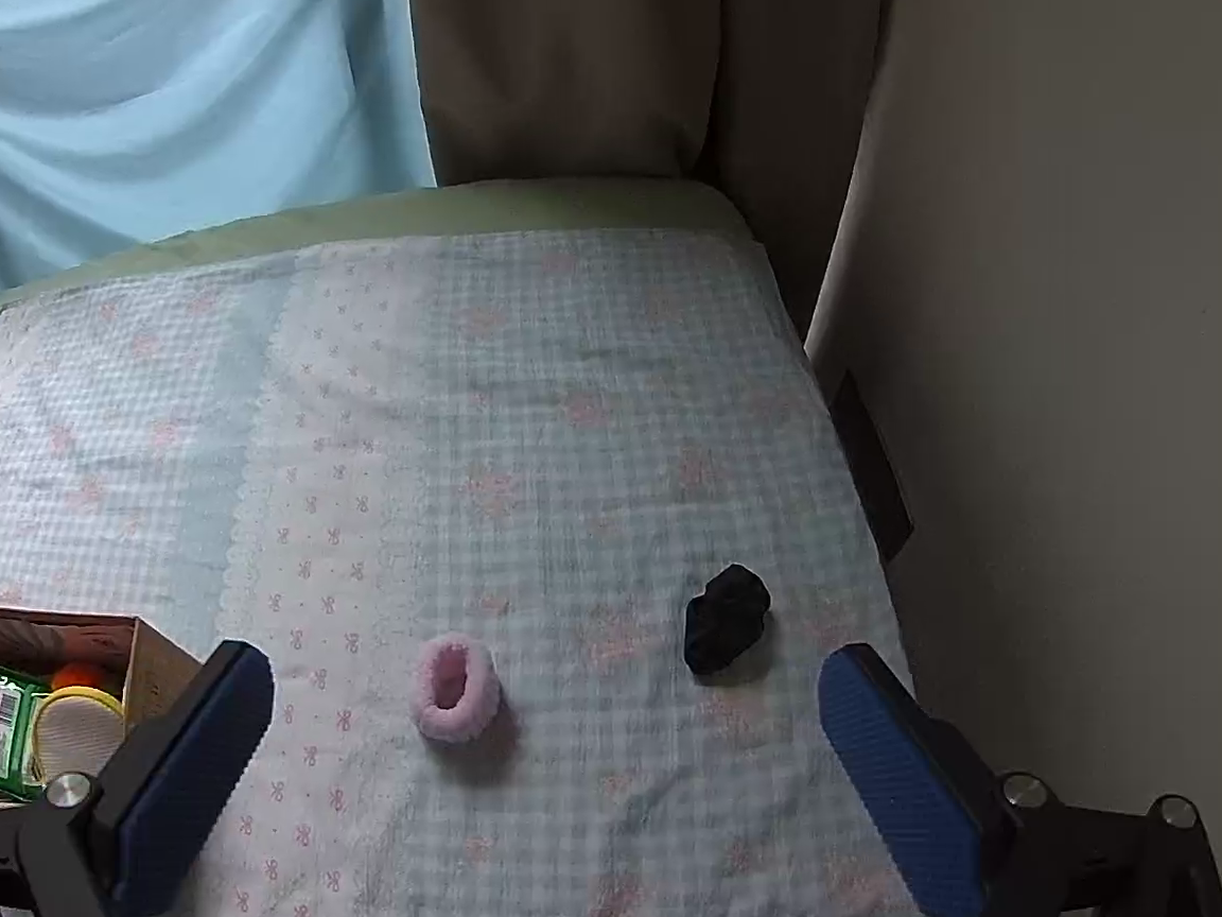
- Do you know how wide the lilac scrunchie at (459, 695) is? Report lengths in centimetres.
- Somewhere near 5.5 cm.
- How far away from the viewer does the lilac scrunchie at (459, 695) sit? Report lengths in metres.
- 0.417 m, roughly.
